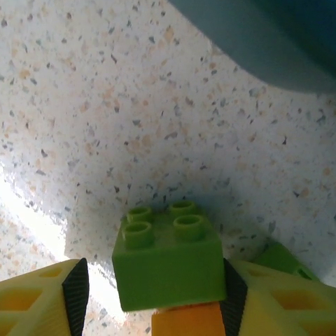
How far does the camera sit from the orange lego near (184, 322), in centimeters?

Somewhere near 10.3 cm.

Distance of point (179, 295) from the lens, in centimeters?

Somewhere near 7.7 cm.

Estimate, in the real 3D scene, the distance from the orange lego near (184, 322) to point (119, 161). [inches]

2.6 in or so.

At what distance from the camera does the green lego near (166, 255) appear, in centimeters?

7.6 cm, roughly.

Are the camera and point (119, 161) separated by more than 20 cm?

no

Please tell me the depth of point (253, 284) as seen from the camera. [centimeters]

Roughly 7.1 cm from the viewpoint.

